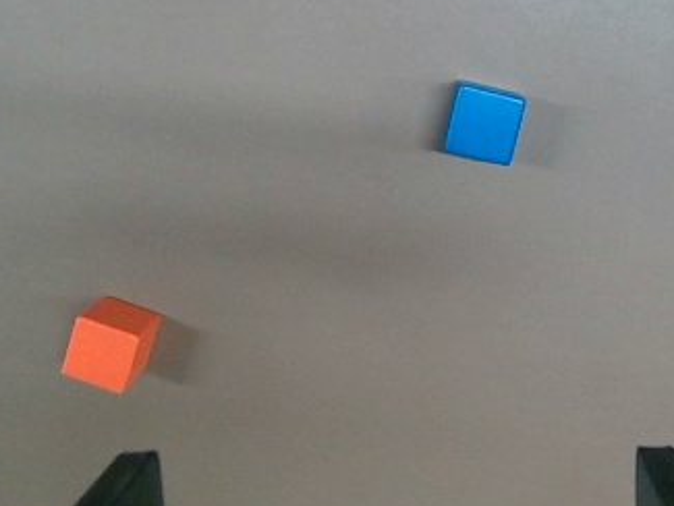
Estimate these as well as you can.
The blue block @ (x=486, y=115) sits 42.2 centimetres from the gripper's fingertips.
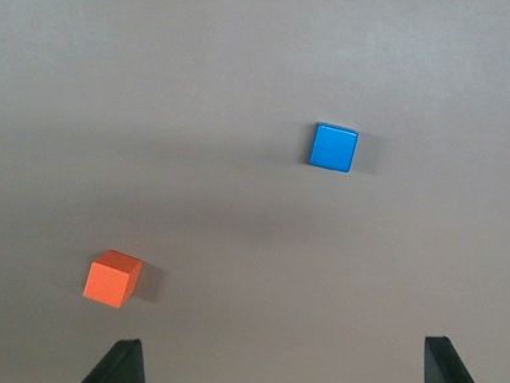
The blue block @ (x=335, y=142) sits 42.4 centimetres from the gripper's fingertips.
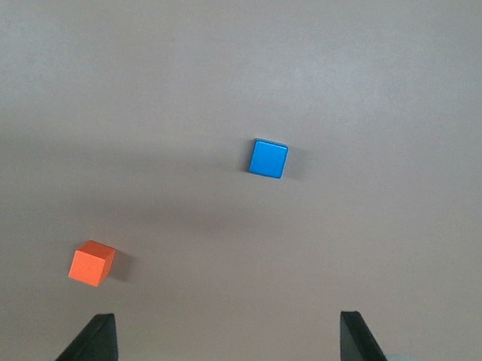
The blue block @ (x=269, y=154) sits 42.2 centimetres from the gripper's fingertips.
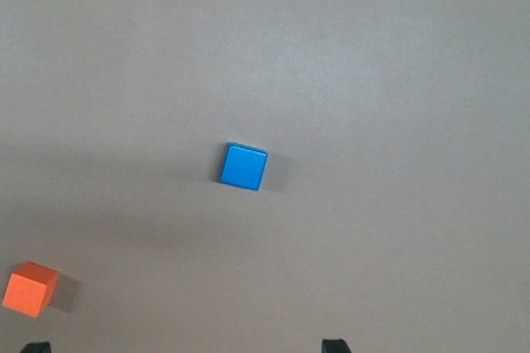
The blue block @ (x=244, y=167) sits 42.3 centimetres from the gripper's fingertips.
